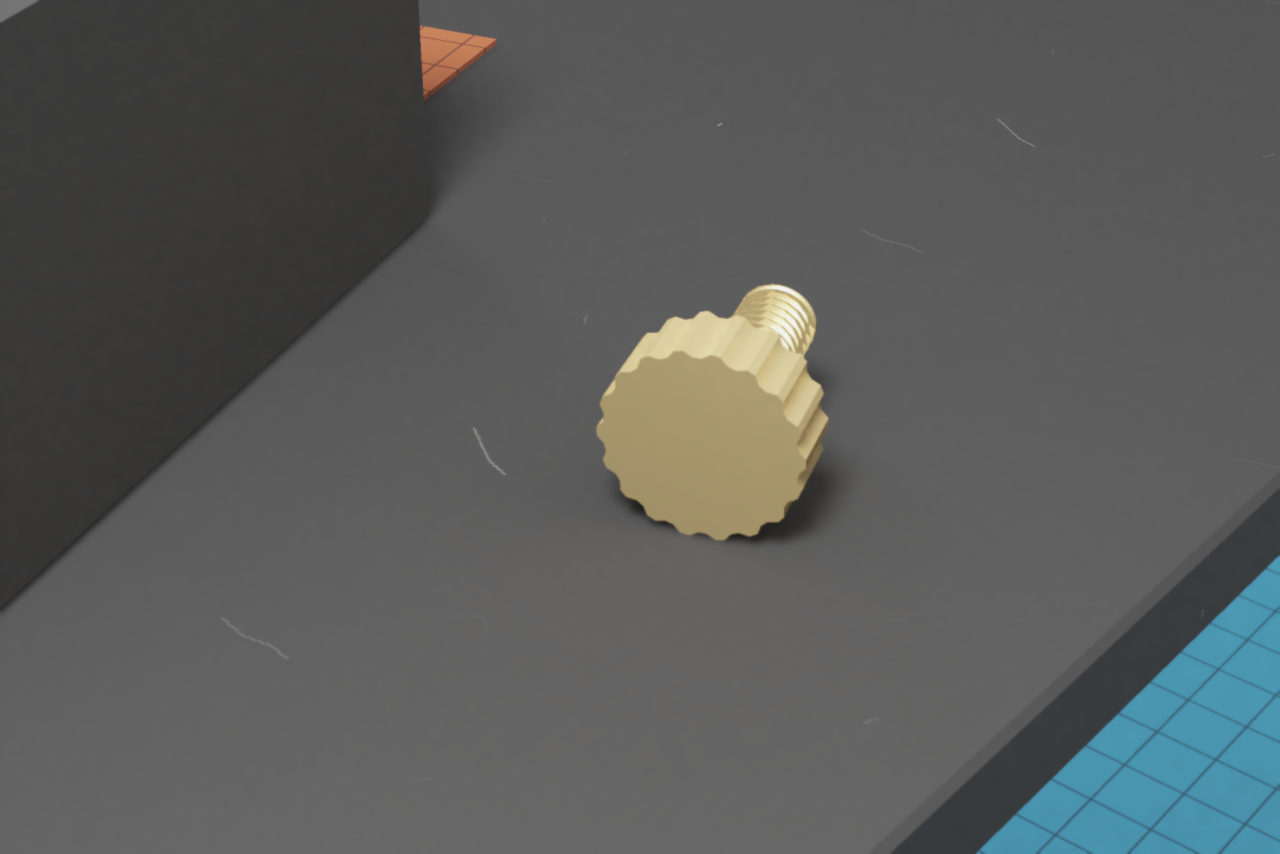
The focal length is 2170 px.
Query: Where along the depth axis is the bolt at 718,416, counting from the camera?
Result: 46.6 centimeters
Query: Using depth, how far is the spot at pixel 548,391 from the bolt at 718,416?
Result: 8.1 centimeters
Query: So how far away from us is the spot at pixel 665,370 in this picture?
Result: 46.4 centimeters
Query: In this image, is the spot at pixel 1144,507 over 96 centimeters away from the camera?
Result: no
Query: Estimate how far from the lens the spot at pixel 548,391 is.
Result: 53.7 centimeters
Query: What's the distance to the spot at pixel 720,304 from the camera position?
Result: 57.4 centimeters
Query: Is the spot at pixel 290,44 less than 100 centimeters away from where the picture was taken?
Result: yes
